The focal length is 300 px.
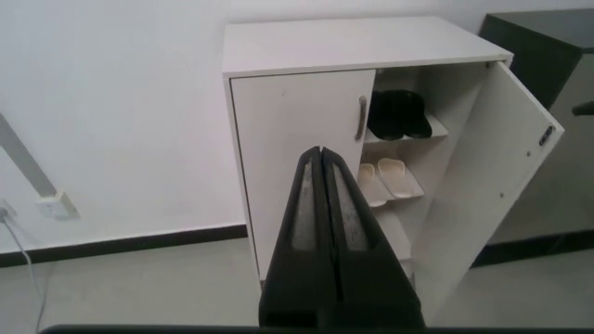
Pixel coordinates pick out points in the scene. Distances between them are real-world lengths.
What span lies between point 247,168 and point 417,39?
1.243ft

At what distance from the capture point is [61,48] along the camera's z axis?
61.2 centimetres

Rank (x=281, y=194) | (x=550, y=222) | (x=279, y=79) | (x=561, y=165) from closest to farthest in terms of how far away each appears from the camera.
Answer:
(x=279, y=79)
(x=281, y=194)
(x=561, y=165)
(x=550, y=222)

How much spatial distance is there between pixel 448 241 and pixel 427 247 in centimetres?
9.9

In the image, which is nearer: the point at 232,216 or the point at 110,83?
the point at 110,83

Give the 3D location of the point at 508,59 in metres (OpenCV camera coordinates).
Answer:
(0.350, -0.183, 0.495)

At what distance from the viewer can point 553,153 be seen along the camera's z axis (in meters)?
0.677

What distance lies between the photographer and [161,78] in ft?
2.236

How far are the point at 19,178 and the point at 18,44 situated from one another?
1.219 feet

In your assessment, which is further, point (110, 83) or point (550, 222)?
point (550, 222)

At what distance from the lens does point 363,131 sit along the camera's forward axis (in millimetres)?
533

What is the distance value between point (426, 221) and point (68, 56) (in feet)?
2.982

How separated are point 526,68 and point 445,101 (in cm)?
16.2

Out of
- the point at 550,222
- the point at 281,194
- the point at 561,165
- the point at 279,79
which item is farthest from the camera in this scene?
the point at 550,222

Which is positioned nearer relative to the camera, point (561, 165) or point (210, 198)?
point (561, 165)

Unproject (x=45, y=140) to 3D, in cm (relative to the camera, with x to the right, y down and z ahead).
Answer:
(-60.6, -7.4, 73.1)

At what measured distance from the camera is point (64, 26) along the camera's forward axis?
0.589m

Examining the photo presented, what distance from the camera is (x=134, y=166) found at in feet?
2.682

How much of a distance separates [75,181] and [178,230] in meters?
0.328

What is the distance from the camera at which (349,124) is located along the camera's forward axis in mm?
519

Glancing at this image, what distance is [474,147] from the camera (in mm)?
595

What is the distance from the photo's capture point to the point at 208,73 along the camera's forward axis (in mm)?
690

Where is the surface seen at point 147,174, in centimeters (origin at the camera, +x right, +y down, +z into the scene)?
(-41.2, 1.0, 84.3)
